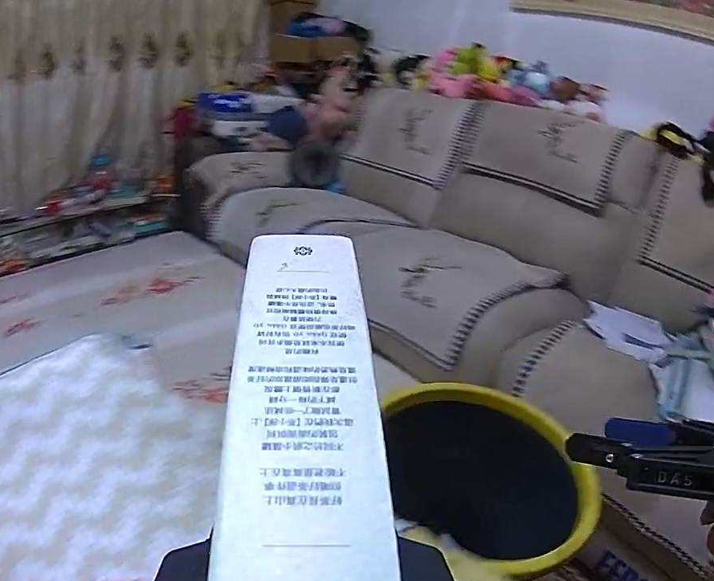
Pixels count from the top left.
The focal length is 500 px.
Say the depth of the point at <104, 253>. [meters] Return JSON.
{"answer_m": 2.16}
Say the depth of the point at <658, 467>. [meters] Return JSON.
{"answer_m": 0.23}
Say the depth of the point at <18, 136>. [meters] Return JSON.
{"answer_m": 2.14}
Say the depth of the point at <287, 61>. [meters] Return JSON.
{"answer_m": 2.53}
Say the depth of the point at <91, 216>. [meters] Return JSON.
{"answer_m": 2.24}
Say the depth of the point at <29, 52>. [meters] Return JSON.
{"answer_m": 1.98}
